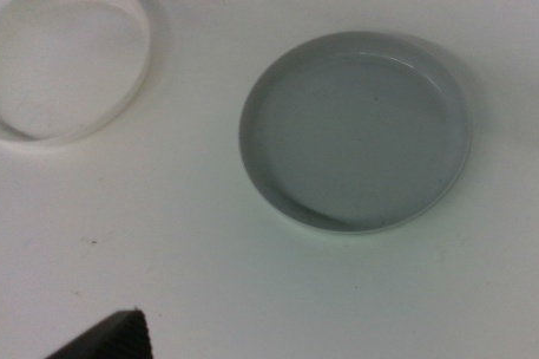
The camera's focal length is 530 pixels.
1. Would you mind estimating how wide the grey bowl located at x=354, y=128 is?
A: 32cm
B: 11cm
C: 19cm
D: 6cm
C: 19cm
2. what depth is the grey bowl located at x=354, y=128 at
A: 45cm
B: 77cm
A: 45cm
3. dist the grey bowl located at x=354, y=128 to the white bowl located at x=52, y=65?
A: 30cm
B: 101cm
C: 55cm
A: 30cm
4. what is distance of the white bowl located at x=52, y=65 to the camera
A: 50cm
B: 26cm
A: 50cm
